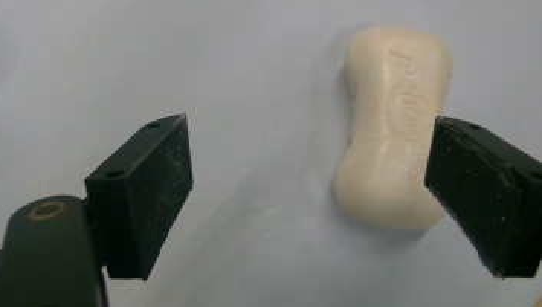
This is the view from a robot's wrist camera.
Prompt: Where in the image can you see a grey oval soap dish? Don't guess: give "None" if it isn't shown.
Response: None

Prompt: Where in the image can you see the soap bar? Don't guess: give "None" if it isn't shown.
Response: x=391, y=159

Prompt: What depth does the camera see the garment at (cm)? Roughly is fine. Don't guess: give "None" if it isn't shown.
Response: None

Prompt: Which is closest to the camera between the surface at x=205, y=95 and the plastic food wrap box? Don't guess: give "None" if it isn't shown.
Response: None

